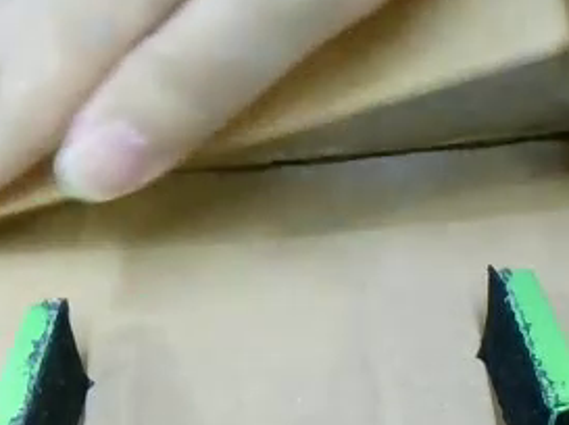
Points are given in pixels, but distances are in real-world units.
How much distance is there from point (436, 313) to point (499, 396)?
0.082 feet

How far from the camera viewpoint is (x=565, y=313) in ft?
0.511

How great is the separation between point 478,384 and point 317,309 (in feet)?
0.123

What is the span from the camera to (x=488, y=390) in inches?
5.83

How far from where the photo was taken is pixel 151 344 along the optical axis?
16.2 cm

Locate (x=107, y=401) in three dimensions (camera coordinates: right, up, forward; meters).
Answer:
(-0.037, -0.040, 0.155)

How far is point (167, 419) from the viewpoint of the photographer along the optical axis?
15.3 cm

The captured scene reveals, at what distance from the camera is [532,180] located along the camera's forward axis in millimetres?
172

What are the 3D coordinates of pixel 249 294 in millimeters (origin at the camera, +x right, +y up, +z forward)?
(-8, -18, 166)

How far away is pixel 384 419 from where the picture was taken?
148mm

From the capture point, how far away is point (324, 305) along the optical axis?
0.162 metres

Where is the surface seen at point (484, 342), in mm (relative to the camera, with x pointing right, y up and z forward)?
(40, -27, 149)

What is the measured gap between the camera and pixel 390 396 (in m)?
0.150

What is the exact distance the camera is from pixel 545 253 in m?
0.163
